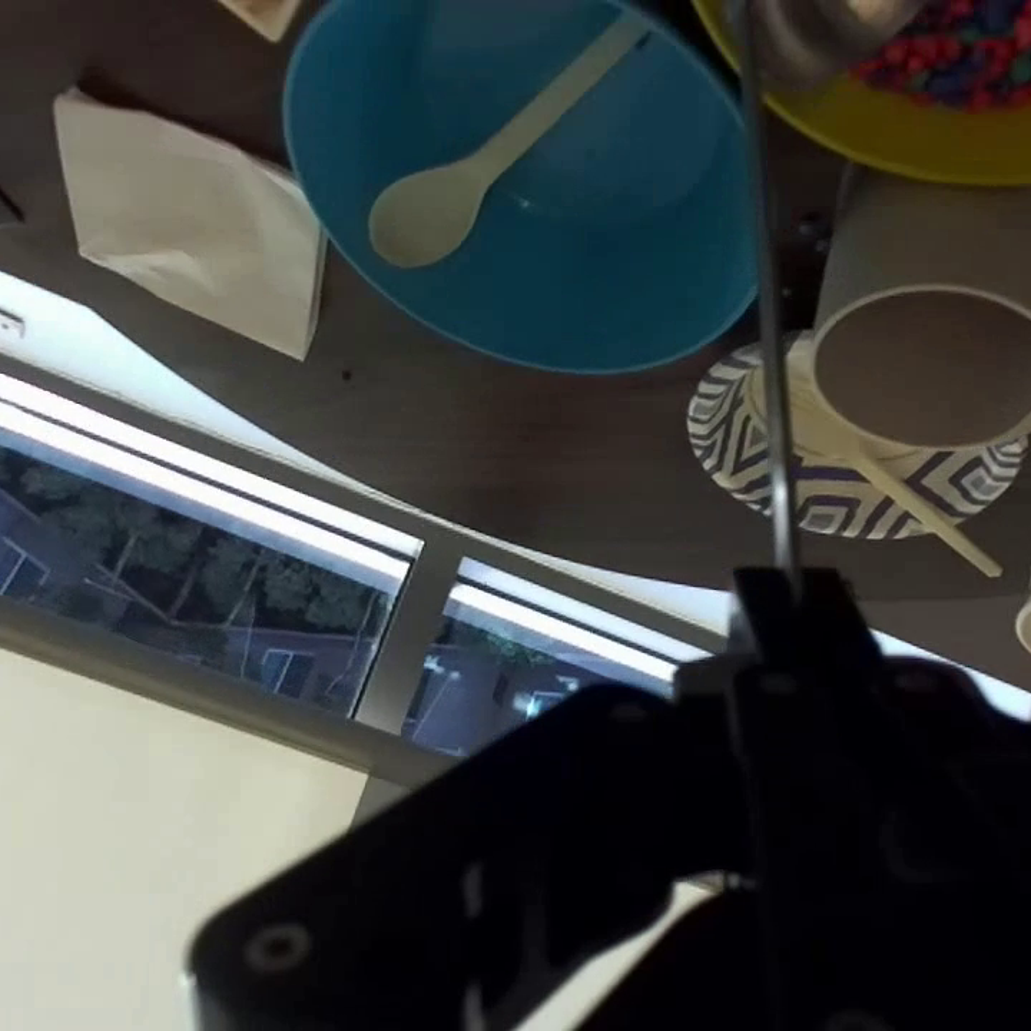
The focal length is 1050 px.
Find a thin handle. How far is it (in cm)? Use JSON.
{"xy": [879, 477], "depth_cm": 51.1}
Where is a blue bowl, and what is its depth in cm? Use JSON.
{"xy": [593, 281], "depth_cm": 43.8}
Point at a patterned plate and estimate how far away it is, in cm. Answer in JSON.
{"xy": [962, 477], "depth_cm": 49.7}
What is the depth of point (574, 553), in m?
0.707
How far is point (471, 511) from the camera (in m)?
0.693
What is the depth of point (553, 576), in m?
1.151
